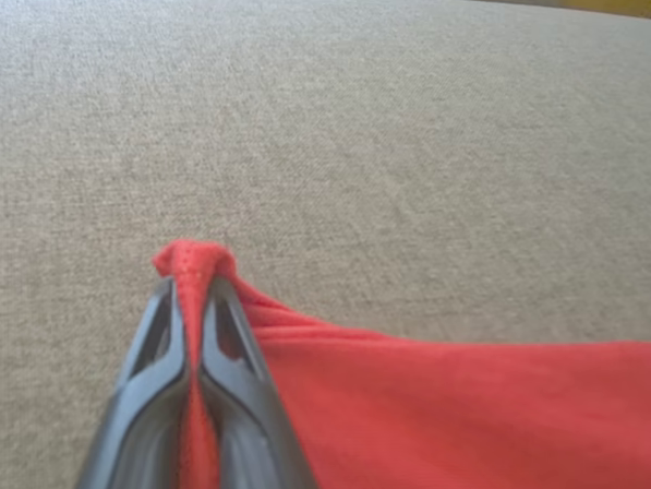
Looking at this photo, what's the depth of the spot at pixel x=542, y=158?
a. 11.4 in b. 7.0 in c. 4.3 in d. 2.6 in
b
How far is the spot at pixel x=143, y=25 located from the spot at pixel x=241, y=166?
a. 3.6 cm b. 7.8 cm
b
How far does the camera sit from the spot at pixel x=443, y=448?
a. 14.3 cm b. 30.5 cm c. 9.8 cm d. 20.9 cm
c
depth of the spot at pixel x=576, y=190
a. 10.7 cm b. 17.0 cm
b
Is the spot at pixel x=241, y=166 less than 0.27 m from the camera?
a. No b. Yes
b
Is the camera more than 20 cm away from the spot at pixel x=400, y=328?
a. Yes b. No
b
